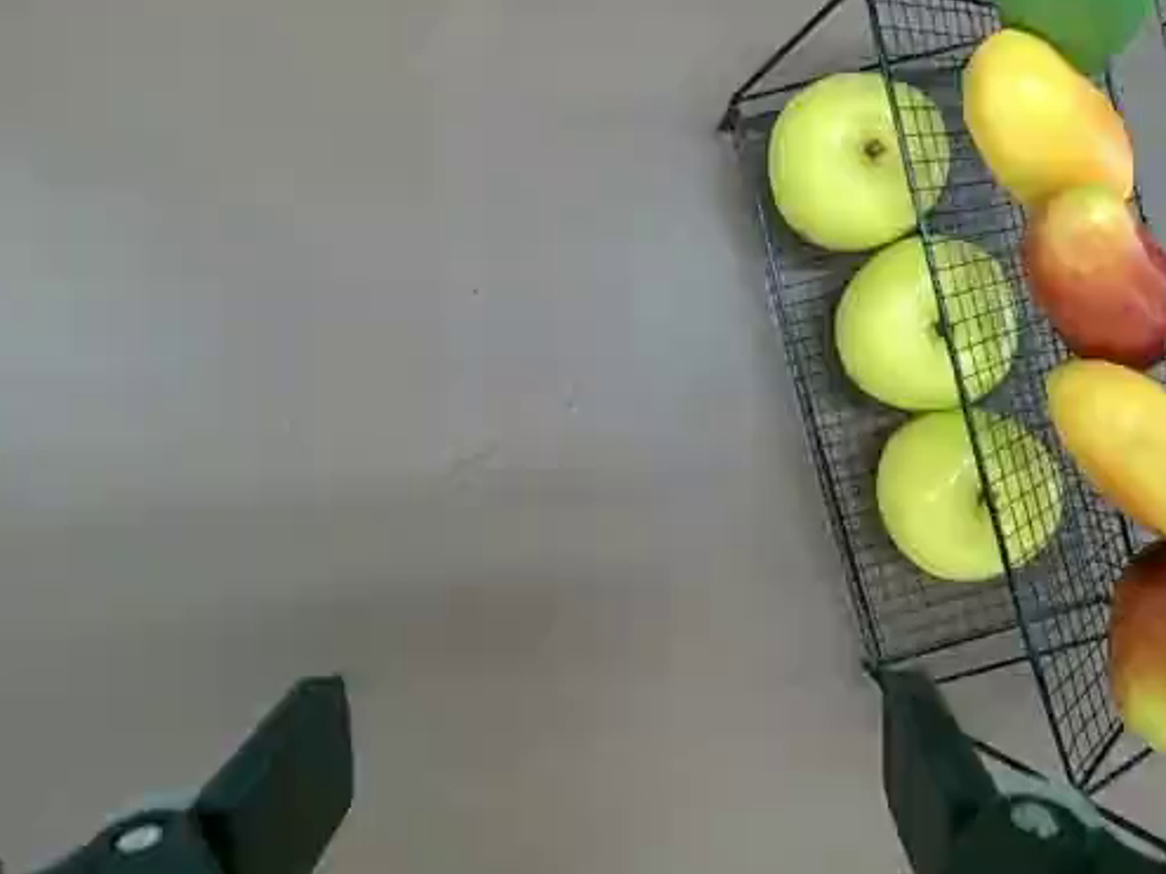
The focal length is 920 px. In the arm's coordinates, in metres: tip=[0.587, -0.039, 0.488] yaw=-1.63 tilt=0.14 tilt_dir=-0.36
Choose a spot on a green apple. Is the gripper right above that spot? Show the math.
Green apple: pixel (842, 191)
Spot straight below the gripper: (636, 453)
Error right in the image ≈ 0.125 m
Error up in the image ≈ 0.163 m
Image right, in the arm's axes = (cos(yaw), sin(yaw)) = (cos(-1.63), sin(-1.63)) = (-0.059, -0.998)
Image up, in the arm's axes = (-sin(yaw), cos(yaw)) = (0.998, -0.059)
Move = error right * image right + error up * image up = 0.125 * (-0.059, -0.998) + 0.163 * (0.998, -0.059) = (0.155, -0.134) m
Goal = tip + move = (0.587, -0.039) + (0.155, -0.134) = (0.742, -0.173) m
Distance to move = sqrt(0.155^2 + (-0.134)^2) = 0.205 m
Lined up (within 0.02 m)? 0.205 >= 0.02, so no
